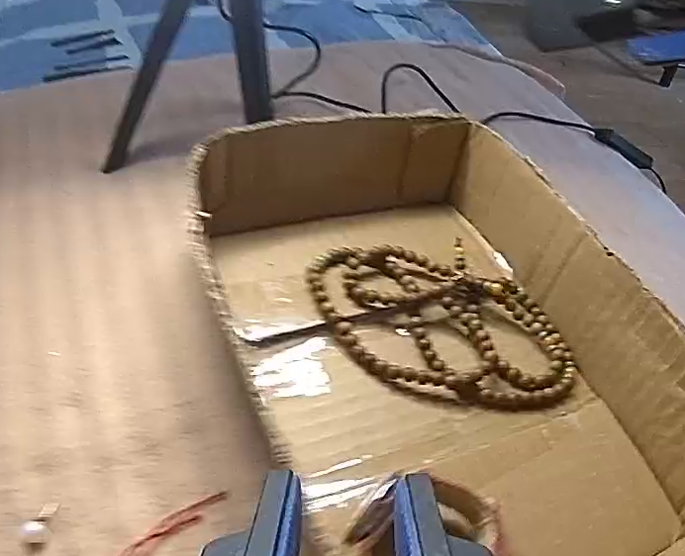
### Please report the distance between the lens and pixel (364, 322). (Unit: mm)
296

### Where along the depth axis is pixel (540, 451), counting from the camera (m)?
0.248

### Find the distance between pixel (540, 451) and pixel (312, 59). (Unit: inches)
15.5

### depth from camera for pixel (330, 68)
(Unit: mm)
505

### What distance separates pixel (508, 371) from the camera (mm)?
279

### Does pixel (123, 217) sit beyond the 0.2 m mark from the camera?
Yes

